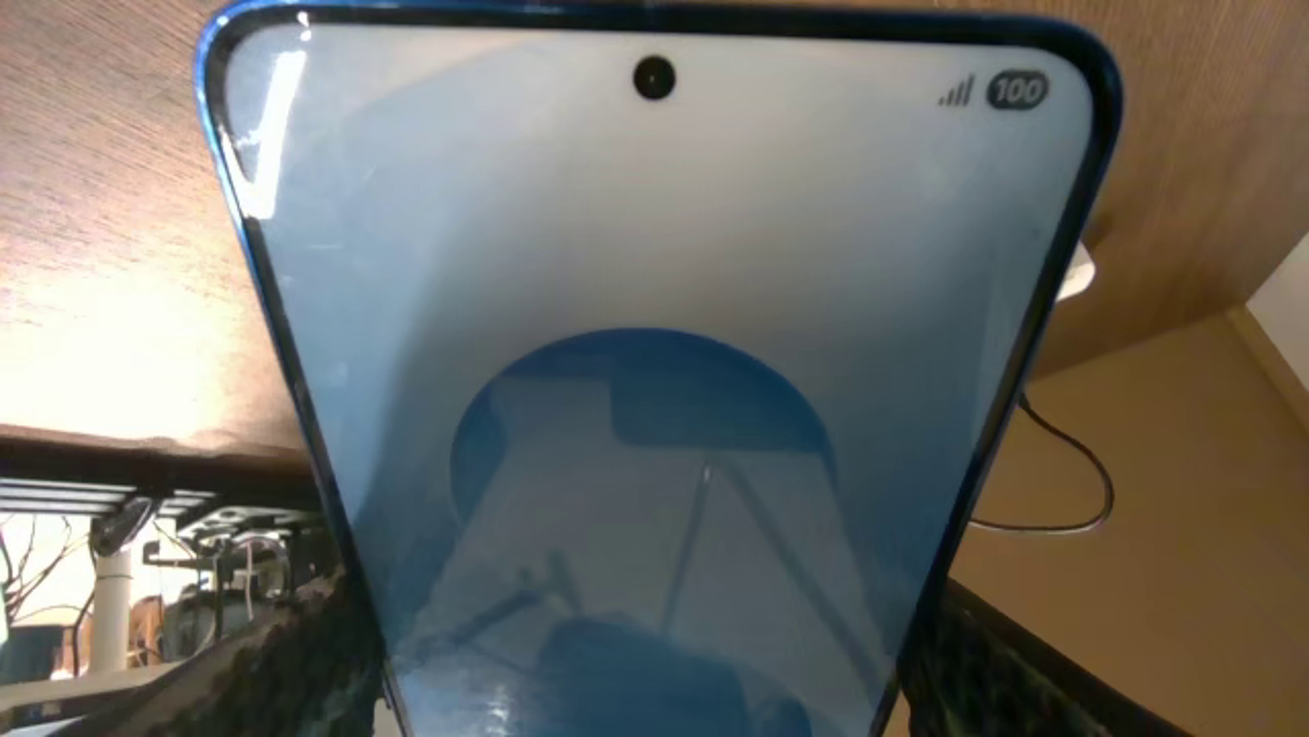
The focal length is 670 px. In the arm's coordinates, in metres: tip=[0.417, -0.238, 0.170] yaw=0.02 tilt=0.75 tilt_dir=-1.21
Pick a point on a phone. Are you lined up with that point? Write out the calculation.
Phone: pixel (661, 242)
Where the gripper would land, going straight down: (648, 604)
Gap right in the picture ≈ 0.009 m
Gap up in the picture ≈ 0.050 m
Picture right, in the arm's axes = (cos(yaw), sin(yaw)) = (cos(0.02), sin(0.02)) = (1.000, 0.020)
Picture up, in the arm's axes = (-sin(yaw), cos(yaw)) = (-0.020, 1.000)
Move = gap right × picture right + gap up × picture up = 0.009 × (1.000, 0.020) + 0.050 × (-0.020, 1.000) = (0.008, 0.050) m
Goal = tip + move = (0.417, -0.238) + (0.008, 0.050) = (0.425, -0.188) m
Distance to move = √(0.008² + 0.050²) = 0.051 m
Lined up (within 0.02 m)? 0.051 ≥ 0.02, so no
